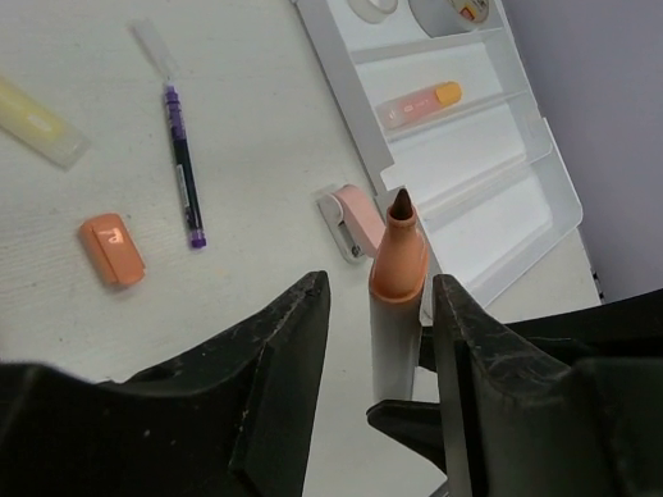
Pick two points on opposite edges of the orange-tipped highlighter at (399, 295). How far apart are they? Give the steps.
Actual span ≈ 1.3 cm
Edges: (370, 293), (420, 298)
Apparent span = √((420 - 370)² + (298 - 293)²) = 50 px
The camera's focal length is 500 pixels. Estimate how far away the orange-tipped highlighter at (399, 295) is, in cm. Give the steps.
Depth = focal length × actual span / apparent span = 500 × 1.3 / 50 = 13.0 cm
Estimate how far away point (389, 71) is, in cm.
50.2
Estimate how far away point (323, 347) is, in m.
0.140
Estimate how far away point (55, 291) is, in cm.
28.7
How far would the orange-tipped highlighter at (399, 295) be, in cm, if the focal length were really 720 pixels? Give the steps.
Depth = focal length × actual span / apparent span = 720 × 1.3 / 50 = 18.7 cm
